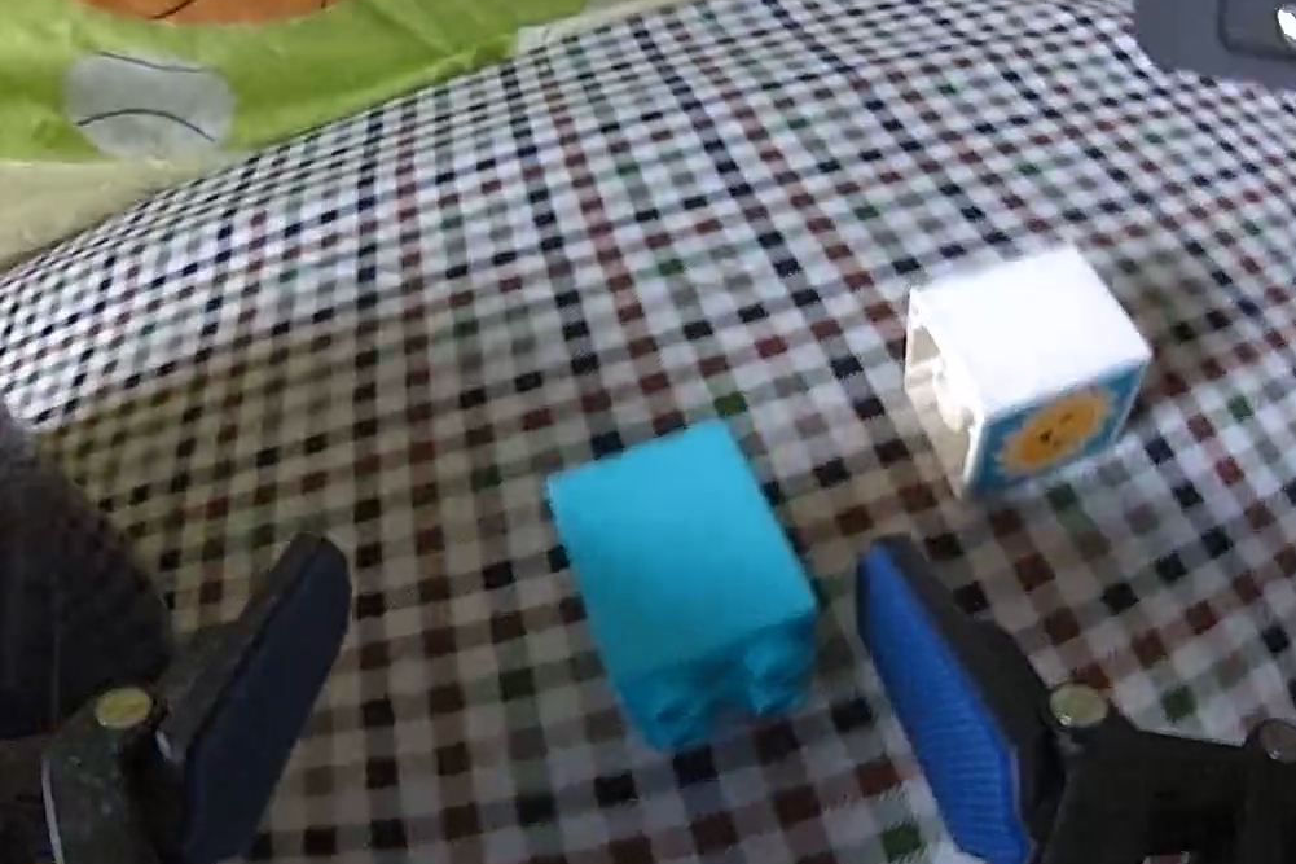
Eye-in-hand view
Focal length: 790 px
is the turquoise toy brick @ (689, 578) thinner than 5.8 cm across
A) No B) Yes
B

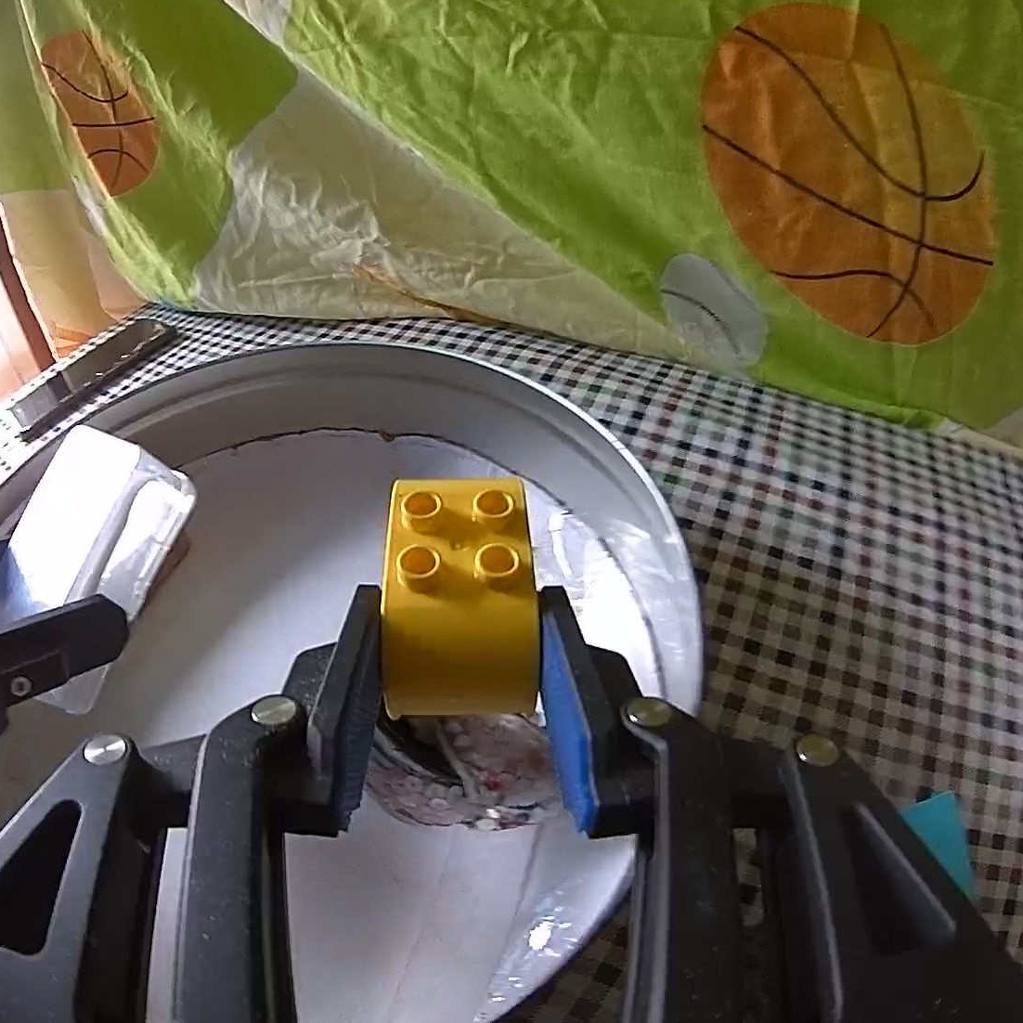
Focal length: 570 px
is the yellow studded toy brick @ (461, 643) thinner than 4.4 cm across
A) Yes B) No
A

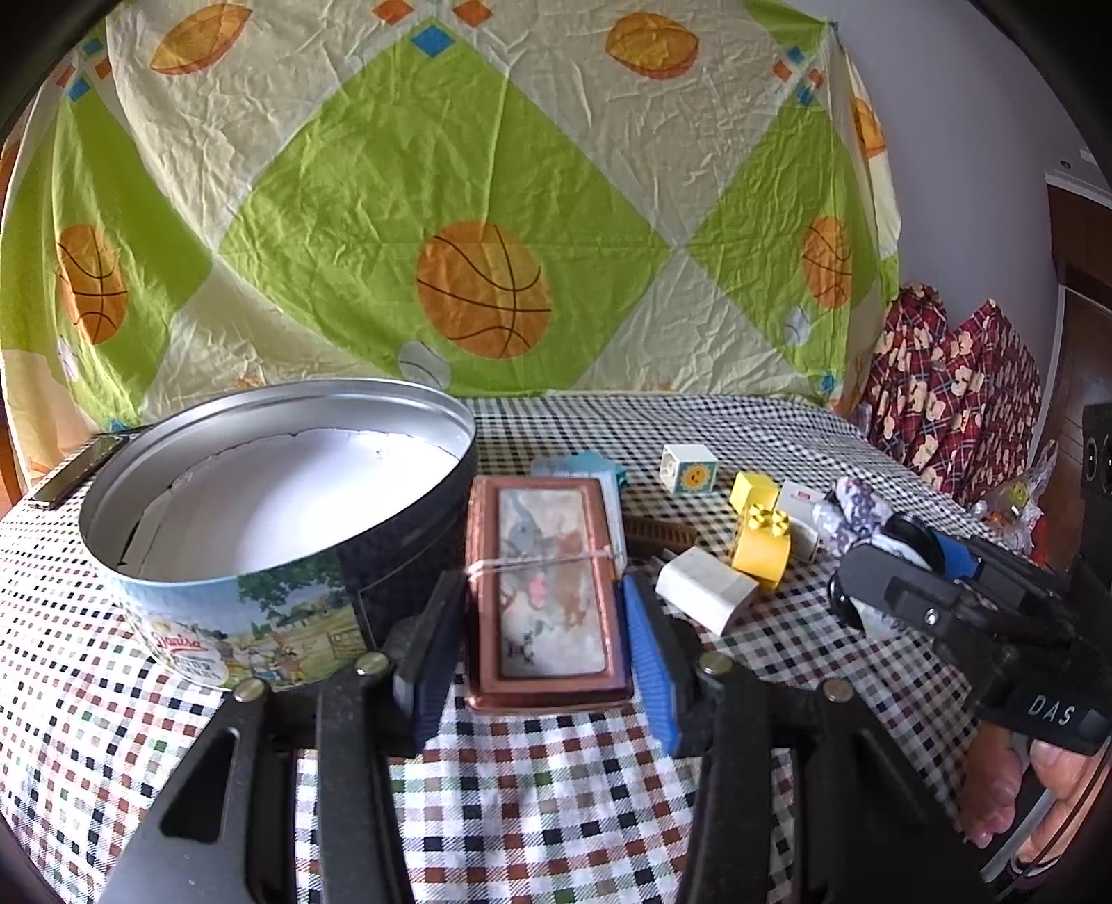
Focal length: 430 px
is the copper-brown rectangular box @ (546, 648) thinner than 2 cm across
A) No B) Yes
A

